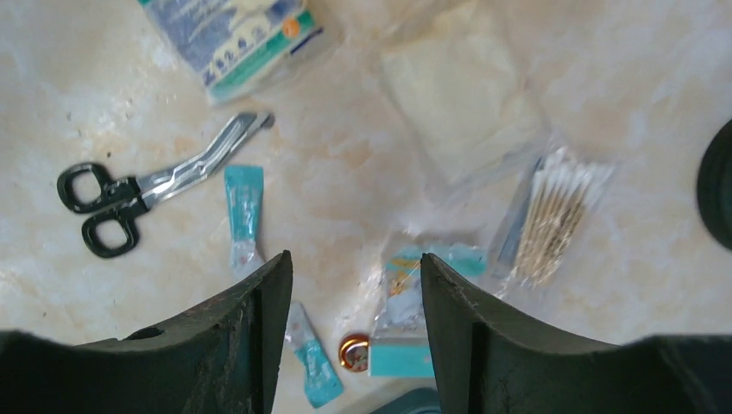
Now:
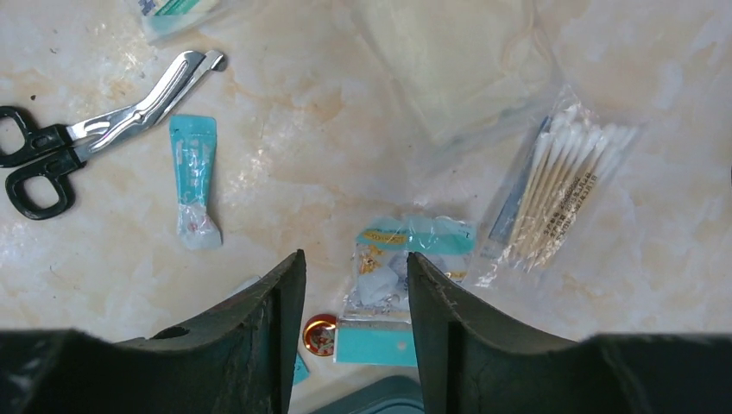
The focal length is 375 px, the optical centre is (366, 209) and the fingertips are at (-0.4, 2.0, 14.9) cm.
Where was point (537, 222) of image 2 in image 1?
[537, 246]
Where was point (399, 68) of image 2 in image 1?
[418, 122]
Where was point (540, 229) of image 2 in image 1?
[541, 252]
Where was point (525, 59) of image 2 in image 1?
[520, 113]
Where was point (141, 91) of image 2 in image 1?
[199, 147]
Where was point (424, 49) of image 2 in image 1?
[439, 107]
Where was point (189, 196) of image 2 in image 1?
[241, 233]
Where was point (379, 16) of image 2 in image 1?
[402, 83]
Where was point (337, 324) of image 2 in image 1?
[370, 342]
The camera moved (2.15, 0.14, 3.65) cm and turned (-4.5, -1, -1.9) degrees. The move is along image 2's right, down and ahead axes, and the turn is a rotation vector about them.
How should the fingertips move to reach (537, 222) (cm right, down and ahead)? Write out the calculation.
In image 1: (537, 246)
Lens distortion: small
Corrected for the turn = (537, 246) rotated by (4.5, 1, 1.9) degrees = (543, 222)
Shift in x = 543 − 537 = 6 px, too small to triangulate
Depth ≈ 21.2 cm
Right of the camera = (x − centre x) × depth ÷ focal length = (537 − 366) × 21.2 ÷ 375 = 9.7 cm
Down from the camera = (y − centre y) × depth ÷ focal length = (222 − 209) × 21.2 ÷ 375 = 0.7 cm
Offset = (right, down, depth) − fingertips = (9.7, 0.7, 21.2) − (-0.4, 2.0, 14.9) = (10.1, -1.3, 6.3) cm
Between the fingers? no
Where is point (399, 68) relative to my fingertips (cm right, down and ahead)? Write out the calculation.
In image 1: (418, 122)
Lens distortion: small
Corrected for the turn = (418, 122) rotated by (4.5, 1, 1.9) degrees = (429, 92)
Shift in x = 429 − 399 = 30 px
Pixels from centre = 429 − 366 = 63 px
Depth = (focal length × move right − pixels from centre × move ahead) ÷ shift = (375 × 2.15 − 63 × 3.65) ÷ 30 = (806.25 − 229.95) ÷ 30 = 576.3 ÷ 30 = 19.2 cm
Right of the camera = (x − centre x) × depth ÷ focal length = (399 − 366) × 19.2 ÷ 375 = 1.7 cm
Down from the camera = (y − centre y) × depth ÷ focal length = (68 − 209) × 19.2 ÷ 375 = -7.2 cm
Offset = (right, down, depth) − fingertips = (1.7, -7.2, 19.2) − (-0.4, 2.0, 14.9) = (2.1, -9.2, 4.3) cm
Between the fingers? no
